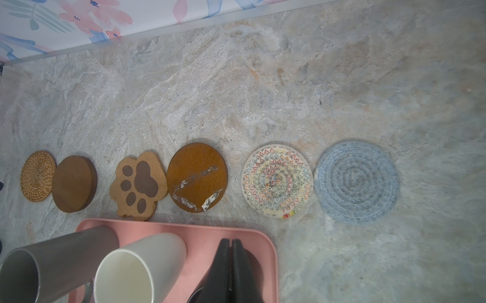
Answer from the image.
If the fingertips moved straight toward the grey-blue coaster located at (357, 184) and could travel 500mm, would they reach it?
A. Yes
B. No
A

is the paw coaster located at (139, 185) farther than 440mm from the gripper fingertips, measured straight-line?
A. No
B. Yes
A

